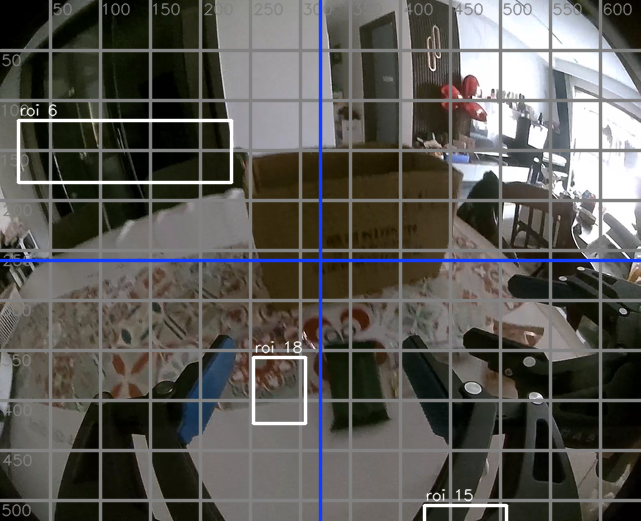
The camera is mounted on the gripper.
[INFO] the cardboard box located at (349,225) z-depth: 9.1 inches.
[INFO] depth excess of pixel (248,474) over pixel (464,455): 4.3 inches.
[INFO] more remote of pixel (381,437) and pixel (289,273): Pixel (289,273).
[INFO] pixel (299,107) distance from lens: 45.0 inches.
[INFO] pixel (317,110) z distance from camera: 46.4 inches.
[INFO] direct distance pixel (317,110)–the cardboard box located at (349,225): 50.6 inches.
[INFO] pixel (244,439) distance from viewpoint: 7.0 inches.
